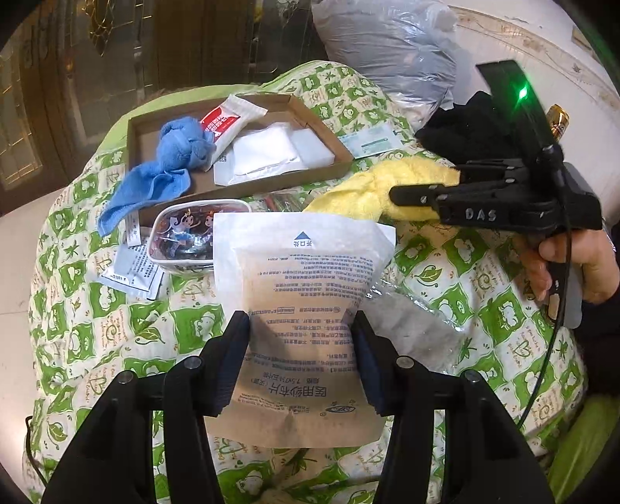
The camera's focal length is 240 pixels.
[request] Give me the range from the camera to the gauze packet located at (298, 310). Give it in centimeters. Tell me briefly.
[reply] The gauze packet located at (298, 310) sits 11.0 centimeters from the camera.
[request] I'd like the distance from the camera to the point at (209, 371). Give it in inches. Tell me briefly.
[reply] The point at (209, 371) is at a depth of 2.7 inches.
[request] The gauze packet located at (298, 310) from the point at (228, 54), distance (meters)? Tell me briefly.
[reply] Between the gauze packet located at (298, 310) and the point at (228, 54), the distance is 1.164 meters.
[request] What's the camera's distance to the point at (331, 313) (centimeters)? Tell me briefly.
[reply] The distance from the camera to the point at (331, 313) is 11.0 centimeters.
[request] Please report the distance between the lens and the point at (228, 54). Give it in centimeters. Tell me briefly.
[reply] The point at (228, 54) has a depth from the camera of 75.3 centimeters.
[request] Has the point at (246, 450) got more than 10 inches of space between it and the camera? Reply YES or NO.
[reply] NO.
